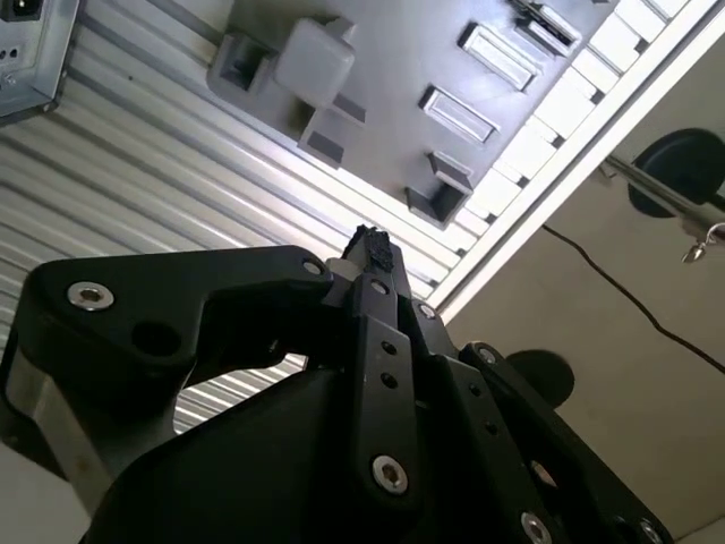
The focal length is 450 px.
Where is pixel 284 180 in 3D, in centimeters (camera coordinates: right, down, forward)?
(-6.2, -7.4, 36.6)

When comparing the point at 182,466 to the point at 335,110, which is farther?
the point at 335,110

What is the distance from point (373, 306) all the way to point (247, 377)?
41.5 centimetres

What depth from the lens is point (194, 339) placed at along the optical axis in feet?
0.233

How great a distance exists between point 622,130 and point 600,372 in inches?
56.73

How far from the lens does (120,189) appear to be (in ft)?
1.216

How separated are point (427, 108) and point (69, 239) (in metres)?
0.328

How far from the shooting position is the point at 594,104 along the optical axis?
12.98 inches

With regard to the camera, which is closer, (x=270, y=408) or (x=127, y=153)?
(x=270, y=408)

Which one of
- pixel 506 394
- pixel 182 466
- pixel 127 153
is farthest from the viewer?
pixel 127 153

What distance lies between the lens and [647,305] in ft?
4.564

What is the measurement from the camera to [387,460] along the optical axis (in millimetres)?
65

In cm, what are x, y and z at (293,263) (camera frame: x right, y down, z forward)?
(-1.6, -0.2, 10.5)

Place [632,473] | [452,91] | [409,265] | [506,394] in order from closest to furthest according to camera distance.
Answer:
[506,394], [452,91], [409,265], [632,473]

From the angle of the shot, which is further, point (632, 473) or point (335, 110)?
point (632, 473)

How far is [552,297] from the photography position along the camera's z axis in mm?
1369

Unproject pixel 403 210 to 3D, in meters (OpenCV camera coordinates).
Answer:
(0.036, -0.051, 0.379)

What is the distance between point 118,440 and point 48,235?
41.3 cm

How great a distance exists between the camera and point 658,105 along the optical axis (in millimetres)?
1041

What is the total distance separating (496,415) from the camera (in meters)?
0.087

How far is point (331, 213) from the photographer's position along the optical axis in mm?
382

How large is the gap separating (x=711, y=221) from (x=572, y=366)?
118.5 cm

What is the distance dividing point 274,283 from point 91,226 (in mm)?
367
